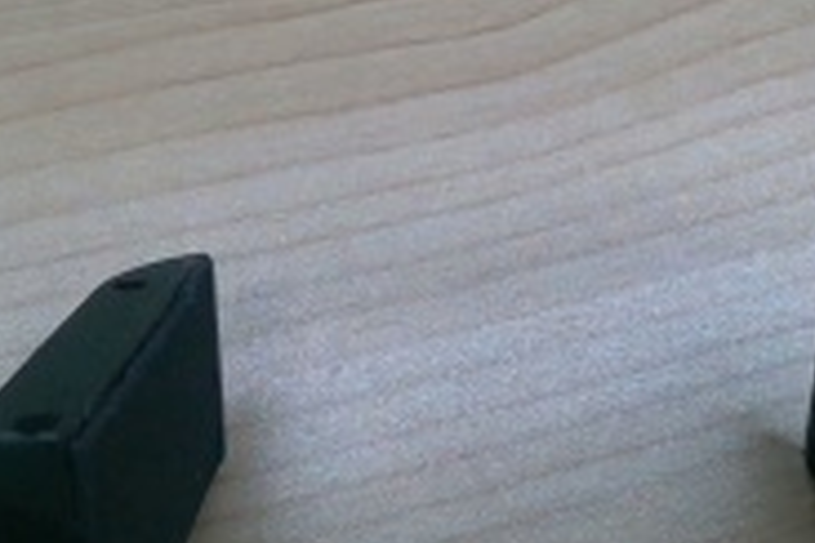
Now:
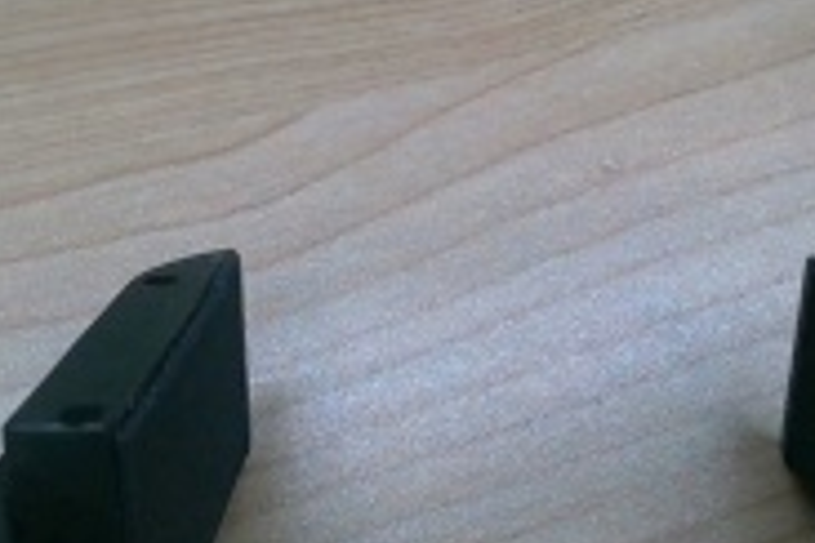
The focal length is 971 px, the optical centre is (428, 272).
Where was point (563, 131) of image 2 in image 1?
out of view
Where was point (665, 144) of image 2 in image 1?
out of view
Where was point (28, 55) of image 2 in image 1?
out of view
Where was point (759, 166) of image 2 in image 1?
out of view
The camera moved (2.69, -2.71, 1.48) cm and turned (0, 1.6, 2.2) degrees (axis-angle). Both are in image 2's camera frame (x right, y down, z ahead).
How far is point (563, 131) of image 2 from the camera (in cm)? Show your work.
Match in image 1: out of view, so can't triangulate
Depth by eye ≈ 13.5 cm
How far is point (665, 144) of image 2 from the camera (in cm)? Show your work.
Match in image 1: out of view, so can't triangulate
Depth by eye ≈ 13.4 cm
